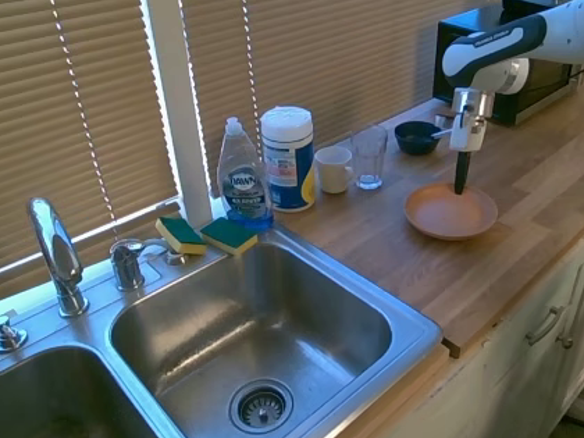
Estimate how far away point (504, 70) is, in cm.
108.4
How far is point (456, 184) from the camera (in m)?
1.245
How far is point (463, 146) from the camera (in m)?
1.145
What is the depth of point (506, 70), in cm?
108.6
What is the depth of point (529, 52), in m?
0.948
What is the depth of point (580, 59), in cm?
91.9
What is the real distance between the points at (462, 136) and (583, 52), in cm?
30.5
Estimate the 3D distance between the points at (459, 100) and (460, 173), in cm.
15.9
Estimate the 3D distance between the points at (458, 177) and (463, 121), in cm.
14.8
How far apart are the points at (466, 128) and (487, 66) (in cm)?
15.8
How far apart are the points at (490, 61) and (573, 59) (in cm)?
14.2
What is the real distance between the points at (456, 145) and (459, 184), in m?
0.127
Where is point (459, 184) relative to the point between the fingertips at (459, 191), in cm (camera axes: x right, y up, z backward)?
-0.2, 1.6, 1.1
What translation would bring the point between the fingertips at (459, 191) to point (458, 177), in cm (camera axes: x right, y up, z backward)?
-0.6, 3.1, 1.4
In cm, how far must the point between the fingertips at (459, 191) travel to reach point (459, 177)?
3.5
